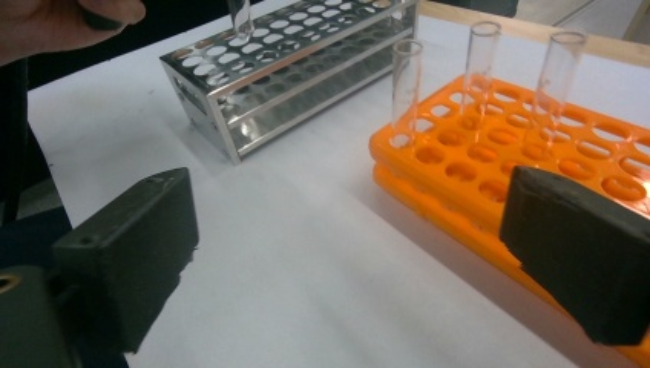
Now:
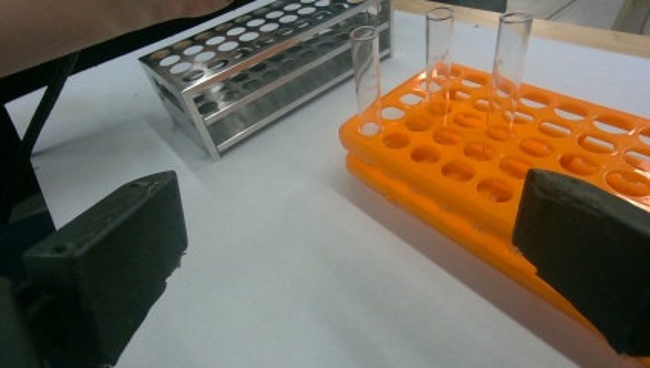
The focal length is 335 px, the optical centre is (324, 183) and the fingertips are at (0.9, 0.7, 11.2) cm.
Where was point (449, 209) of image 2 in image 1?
[482, 227]
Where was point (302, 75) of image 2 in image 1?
[326, 80]
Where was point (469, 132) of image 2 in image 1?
[505, 149]
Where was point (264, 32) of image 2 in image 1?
[288, 35]
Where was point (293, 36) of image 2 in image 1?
[319, 40]
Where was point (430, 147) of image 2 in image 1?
[465, 164]
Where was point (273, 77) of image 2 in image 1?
[297, 81]
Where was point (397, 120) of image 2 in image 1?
[429, 133]
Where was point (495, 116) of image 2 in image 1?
[533, 134]
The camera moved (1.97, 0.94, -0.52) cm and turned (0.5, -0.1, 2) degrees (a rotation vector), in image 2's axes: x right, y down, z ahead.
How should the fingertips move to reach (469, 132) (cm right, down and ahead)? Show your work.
Match in image 1: (505, 149)
Lens distortion: small
With the camera's turn undone = (505, 149) rotated by (-0.5, 0.1, -2) degrees = (504, 146)
Parallax in x = 504 − 469 = 35 px
Pixels from centre = 504 − 324 = 180 px
Depth = (focal length × move right − pixels from centre × move ahead) / parallax = (335 × 1.97 − 180 × (-0.52)) / 35 = (659.95 − (-93.6)) / 35 = 753.55 / 35 = 21.5 cm
Right of the camera = (x − centre x) × depth / focal length = (469 − 324) × 21.5 / 335 = 9.3 cm
Down from the camera = (y − centre y) × depth / focal length = (132 − 183) × 21.5 / 335 = -3.3 cm
From the fingertips = (right, down, depth) − fingertips = (9.3, -3.3, 21.5) − (0.9, 0.7, 11.2) = (8.4, -4.0, 10.3) cm
Is that point where the fingertips would close? no
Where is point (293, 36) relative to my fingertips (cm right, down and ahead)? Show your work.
Match in image 1: (319, 40)
Lens distortion: small
With the camera's turn undone = (319, 40) rotated by (-0.5, 0.1, -2) degrees = (315, 44)
Parallax in x = 315 − 293 = 22 px
Pixels from centre = 315 − 324 = -9 px
Depth = (focal length × move right − pixels from centre × move ahead) / parallax = (335 × 1.97 − (-9) × (-0.52)) / 22 = (659.95 − 4.68) / 22 = 655.27 / 22 = 29.8 cm
Right of the camera = (x − centre x) × depth / focal length = (293 − 324) × 29.8 / 335 = -2.8 cm
Down from the camera = (y − centre y) × depth / focal length = (36 − 183) × 29.8 / 335 = -13.1 cm
From the fingertips = (right, down, depth) − fingertips = (-2.8, -13.1, 29.8) − (0.9, 0.7, 11.2) = (-3.7, -13.8, 18.6) cm
Is that point where the fingertips would close? no
